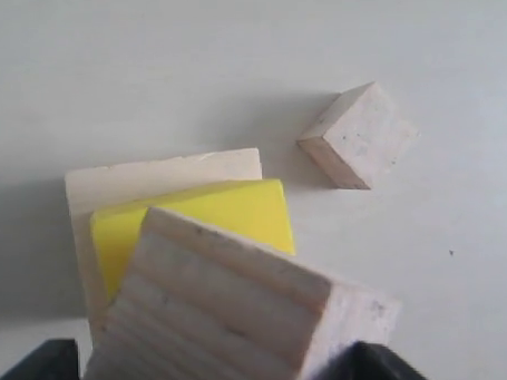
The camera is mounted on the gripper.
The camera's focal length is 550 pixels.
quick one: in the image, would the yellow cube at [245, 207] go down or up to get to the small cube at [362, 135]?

Up.

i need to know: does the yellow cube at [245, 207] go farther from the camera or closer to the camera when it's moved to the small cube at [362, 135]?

Farther.

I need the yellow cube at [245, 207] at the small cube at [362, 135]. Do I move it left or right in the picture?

Right.

